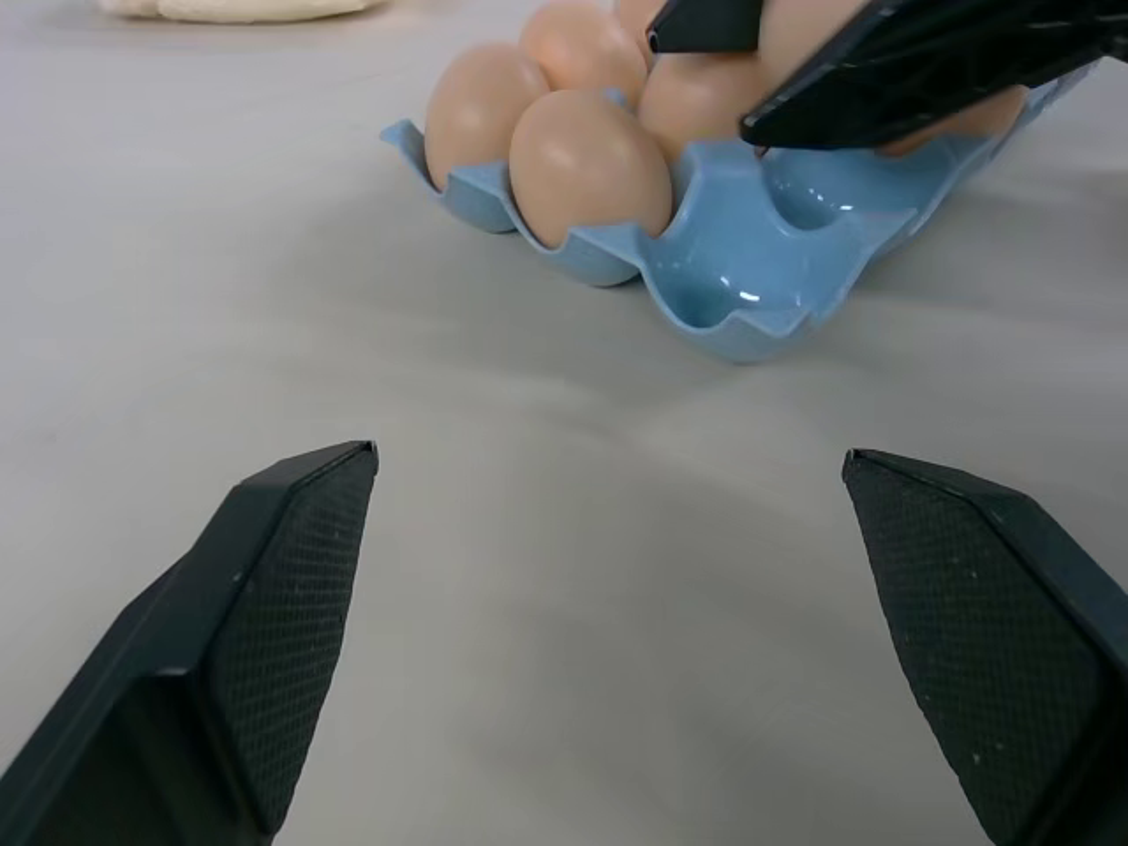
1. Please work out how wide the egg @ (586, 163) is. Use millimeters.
39 millimeters
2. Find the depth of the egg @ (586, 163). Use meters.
0.168 meters
